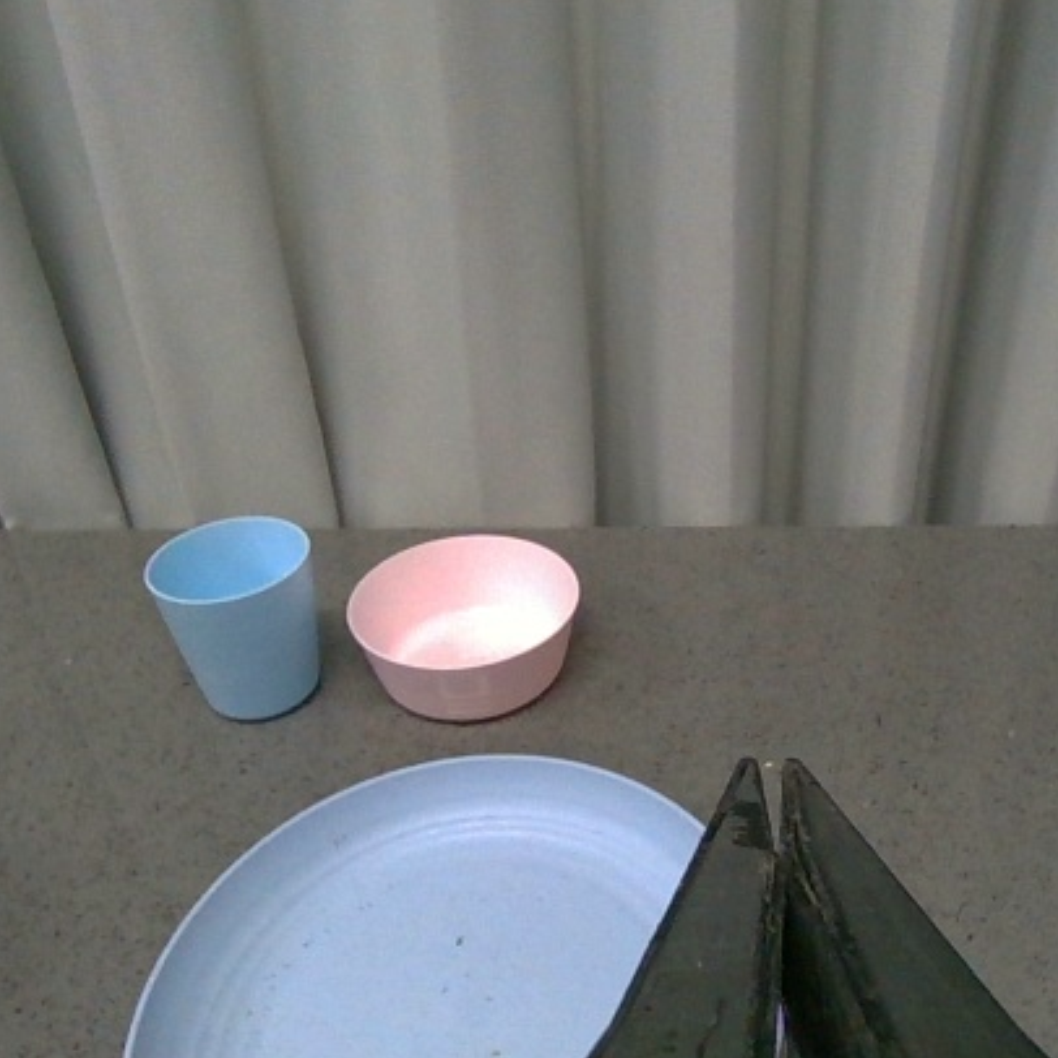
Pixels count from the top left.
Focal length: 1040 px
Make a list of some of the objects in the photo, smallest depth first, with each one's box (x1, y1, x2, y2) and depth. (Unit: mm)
light blue cup: [143, 516, 321, 719]; 508 mm
pink bowl: [347, 534, 579, 722]; 579 mm

